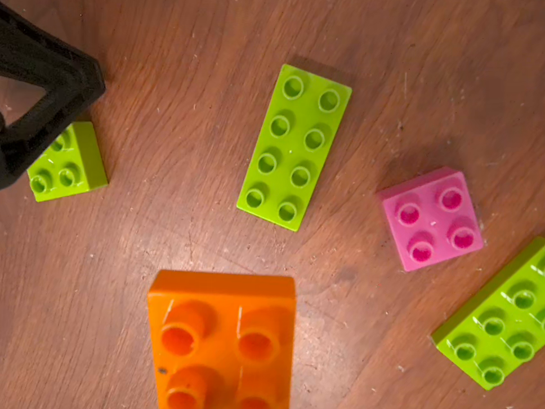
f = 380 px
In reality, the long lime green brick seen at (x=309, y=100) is 3.1cm wide.
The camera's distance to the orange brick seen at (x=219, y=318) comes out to 8.4cm.
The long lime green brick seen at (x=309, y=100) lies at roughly 16.3cm from the camera.
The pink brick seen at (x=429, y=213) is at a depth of 15.4cm.
